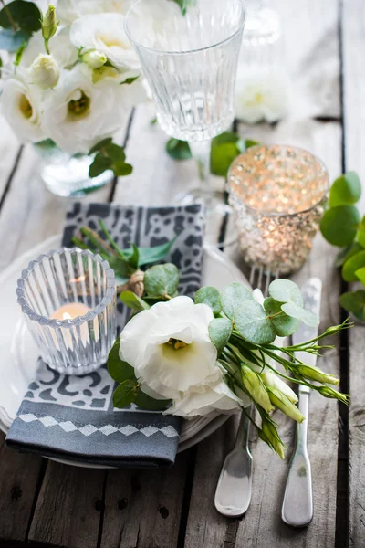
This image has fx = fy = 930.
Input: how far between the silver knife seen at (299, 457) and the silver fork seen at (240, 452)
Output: roughly 4.1 centimeters
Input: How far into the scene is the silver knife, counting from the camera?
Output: roughly 64.3 centimeters
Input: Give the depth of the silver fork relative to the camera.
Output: roughly 64.4 centimeters
